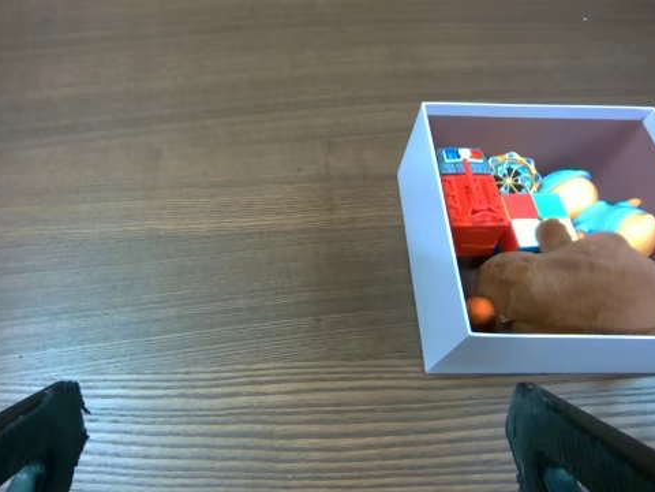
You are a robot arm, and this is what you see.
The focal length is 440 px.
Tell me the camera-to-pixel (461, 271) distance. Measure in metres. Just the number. 0.379
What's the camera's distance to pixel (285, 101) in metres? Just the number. 0.472
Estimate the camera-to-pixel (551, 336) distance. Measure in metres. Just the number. 0.272
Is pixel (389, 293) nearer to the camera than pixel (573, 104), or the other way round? pixel (389, 293)
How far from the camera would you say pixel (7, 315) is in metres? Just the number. 0.334
